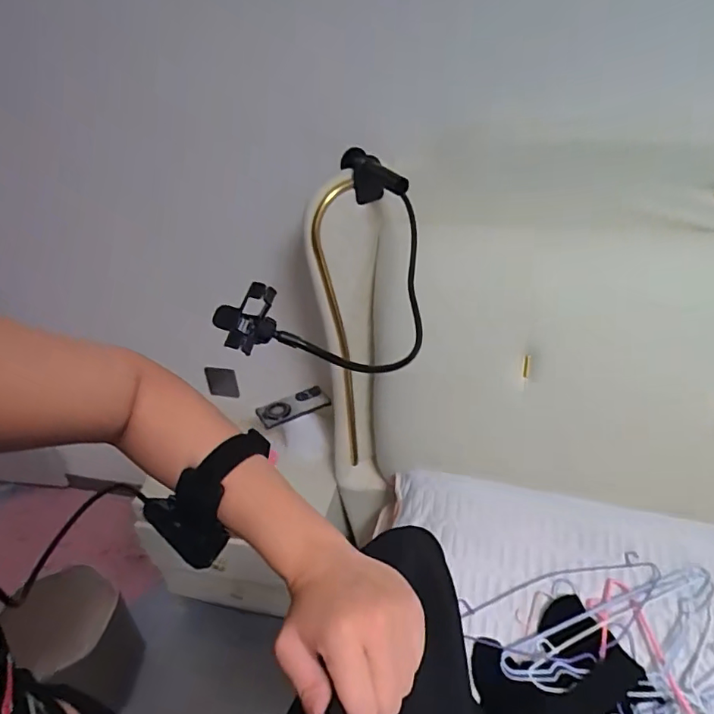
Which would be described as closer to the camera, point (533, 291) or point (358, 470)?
point (533, 291)

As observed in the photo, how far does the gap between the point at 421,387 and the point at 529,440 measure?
26.0 centimetres

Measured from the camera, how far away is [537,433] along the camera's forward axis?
114.5 centimetres

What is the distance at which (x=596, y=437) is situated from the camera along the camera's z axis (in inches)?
42.82

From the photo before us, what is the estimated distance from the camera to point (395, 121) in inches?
27.46

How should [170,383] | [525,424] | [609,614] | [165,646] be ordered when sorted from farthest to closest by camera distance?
[165,646] > [525,424] > [609,614] > [170,383]

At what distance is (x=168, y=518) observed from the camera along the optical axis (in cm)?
41.9

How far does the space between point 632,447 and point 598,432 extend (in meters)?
0.068

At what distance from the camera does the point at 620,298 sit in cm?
98.9

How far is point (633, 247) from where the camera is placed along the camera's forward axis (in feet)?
3.003

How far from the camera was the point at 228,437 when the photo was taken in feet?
1.318

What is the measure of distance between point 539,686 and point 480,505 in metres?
0.303

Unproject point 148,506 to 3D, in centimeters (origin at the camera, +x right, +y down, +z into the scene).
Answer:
(-17.0, 12.2, 43.2)

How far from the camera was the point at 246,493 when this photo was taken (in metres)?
0.377

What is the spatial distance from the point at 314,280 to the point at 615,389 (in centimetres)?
63.6

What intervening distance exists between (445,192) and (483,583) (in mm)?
666

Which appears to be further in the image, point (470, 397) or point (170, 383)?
point (470, 397)

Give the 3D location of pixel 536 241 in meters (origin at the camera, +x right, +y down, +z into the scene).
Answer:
(0.320, -0.206, 0.947)

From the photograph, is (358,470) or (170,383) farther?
(358,470)

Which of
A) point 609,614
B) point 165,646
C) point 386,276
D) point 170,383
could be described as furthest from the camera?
point 165,646

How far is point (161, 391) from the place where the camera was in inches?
15.73

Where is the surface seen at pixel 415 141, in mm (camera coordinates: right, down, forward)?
(80, -295, 726)

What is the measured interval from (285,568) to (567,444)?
3.005 feet
